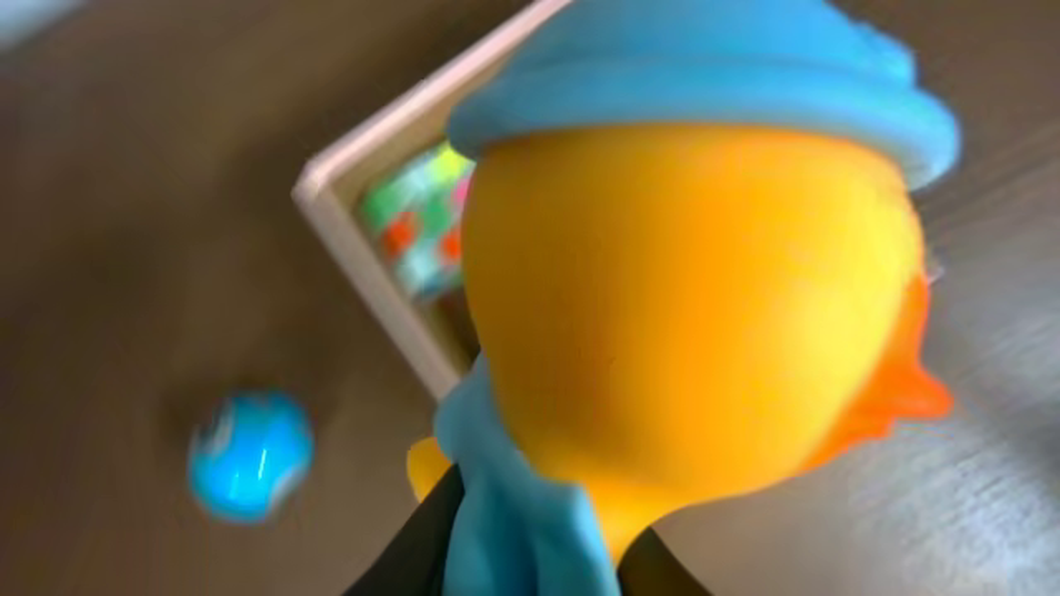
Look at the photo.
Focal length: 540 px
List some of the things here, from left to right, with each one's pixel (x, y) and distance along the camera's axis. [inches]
- blue ball: [257, 449], 10.6 in
- wooden box: [398, 121], 9.1 in

